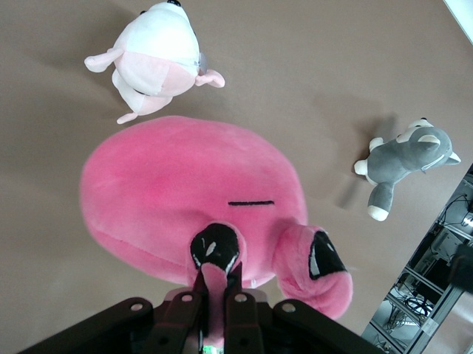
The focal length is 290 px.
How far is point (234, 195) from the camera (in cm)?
18.3
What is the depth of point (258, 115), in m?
0.581
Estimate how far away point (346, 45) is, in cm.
61.1
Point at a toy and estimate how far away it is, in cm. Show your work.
Location: (184, 192)
Opposite edges: (81, 176), (324, 231)
Apparent span = √((324 − 81)² + (231 − 176)²) = 249 px
Physical span ≈ 16.1 cm
Depth = focal length × physical span ÷ apparent span = 290 × 16.1 ÷ 249 = 18.8 cm
